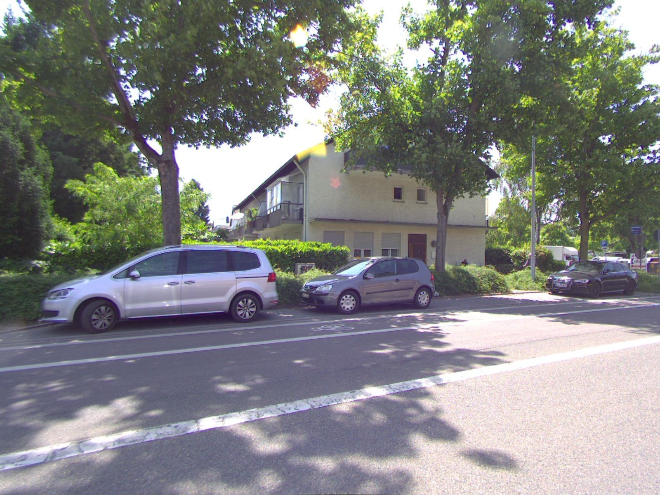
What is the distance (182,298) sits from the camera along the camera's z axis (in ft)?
28.7

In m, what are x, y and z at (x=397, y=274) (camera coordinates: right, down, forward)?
(1.96, 0.74, 11.57)

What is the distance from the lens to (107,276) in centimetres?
820

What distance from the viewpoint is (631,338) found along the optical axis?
22.4ft

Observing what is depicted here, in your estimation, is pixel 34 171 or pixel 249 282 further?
pixel 34 171

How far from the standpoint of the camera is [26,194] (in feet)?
42.1

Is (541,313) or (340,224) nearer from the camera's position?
(541,313)

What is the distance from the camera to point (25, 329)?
815cm

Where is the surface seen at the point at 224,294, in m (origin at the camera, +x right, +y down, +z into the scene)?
(-2.34, 1.00, 9.15)

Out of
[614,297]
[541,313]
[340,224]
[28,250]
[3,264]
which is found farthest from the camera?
[340,224]

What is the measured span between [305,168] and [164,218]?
11.9m

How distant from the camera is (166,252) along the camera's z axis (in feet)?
28.4

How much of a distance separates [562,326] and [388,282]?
14.6 feet

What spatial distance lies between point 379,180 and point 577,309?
1455 cm

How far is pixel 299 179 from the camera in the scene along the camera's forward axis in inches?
917

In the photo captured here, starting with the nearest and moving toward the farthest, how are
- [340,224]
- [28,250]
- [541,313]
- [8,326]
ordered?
1. [8,326]
2. [541,313]
3. [28,250]
4. [340,224]

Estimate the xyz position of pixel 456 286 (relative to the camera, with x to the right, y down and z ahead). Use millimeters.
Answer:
(4884, 1447, 15515)

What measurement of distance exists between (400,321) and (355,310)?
2.05 metres

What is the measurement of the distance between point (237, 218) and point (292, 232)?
1971 centimetres

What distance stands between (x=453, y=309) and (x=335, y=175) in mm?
13348

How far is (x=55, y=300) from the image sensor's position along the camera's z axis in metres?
7.85

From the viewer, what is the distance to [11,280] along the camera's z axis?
972cm

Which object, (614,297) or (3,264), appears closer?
(3,264)
